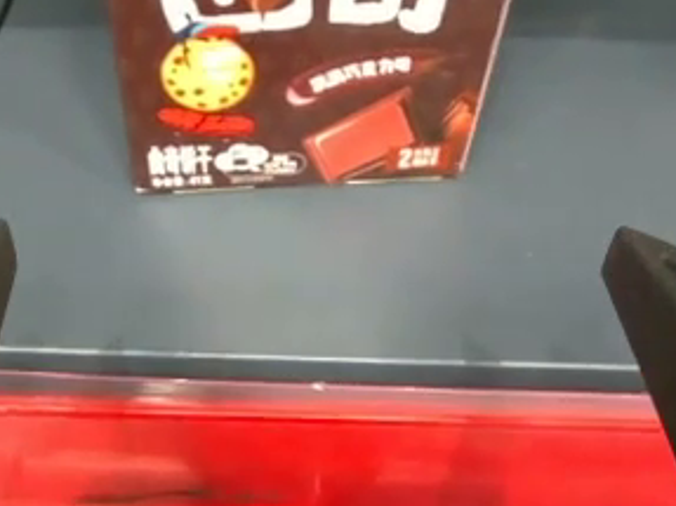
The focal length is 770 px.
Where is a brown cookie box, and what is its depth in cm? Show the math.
Location: (361, 5)
Opposite edges: (111, 21), (502, 21)
Size in pixels = 502 − 111 = 391 px
Actual size ≈ 9.1 cm
Depth = focal length × actual size ÷ size in pixels = 770 × 9.1 ÷ 391 = 17.9 cm
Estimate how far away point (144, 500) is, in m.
0.184
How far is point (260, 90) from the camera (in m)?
0.189
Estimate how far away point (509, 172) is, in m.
0.219
